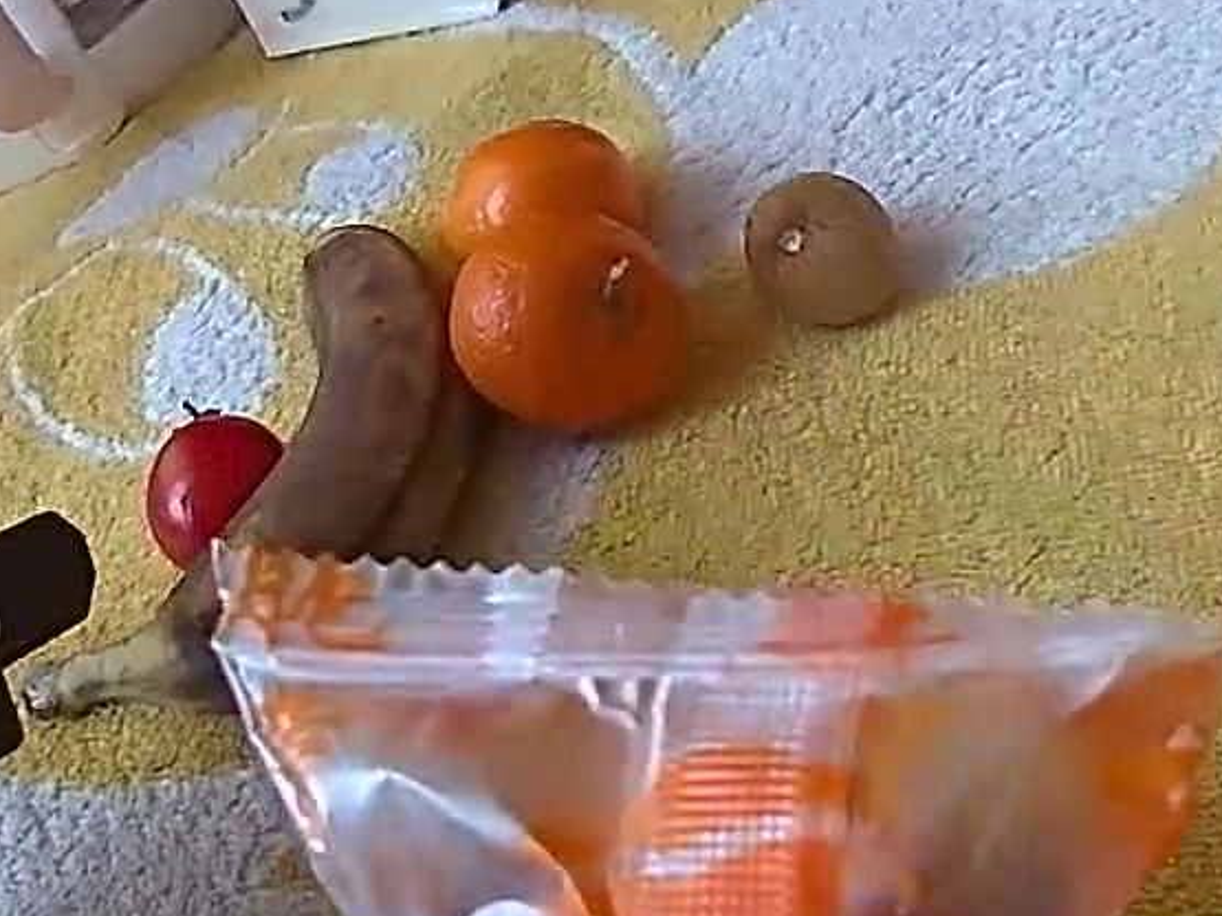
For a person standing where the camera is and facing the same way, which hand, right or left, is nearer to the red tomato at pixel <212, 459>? Left
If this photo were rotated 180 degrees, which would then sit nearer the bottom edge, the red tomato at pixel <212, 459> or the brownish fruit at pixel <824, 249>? The brownish fruit
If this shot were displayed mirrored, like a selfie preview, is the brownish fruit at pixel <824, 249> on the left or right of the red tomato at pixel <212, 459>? Left
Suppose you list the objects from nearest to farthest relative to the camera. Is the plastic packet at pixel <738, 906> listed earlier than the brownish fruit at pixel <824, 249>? Yes
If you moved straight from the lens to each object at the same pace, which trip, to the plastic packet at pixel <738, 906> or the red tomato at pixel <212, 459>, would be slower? The red tomato
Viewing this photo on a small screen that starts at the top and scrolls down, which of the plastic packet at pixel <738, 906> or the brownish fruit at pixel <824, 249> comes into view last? The plastic packet
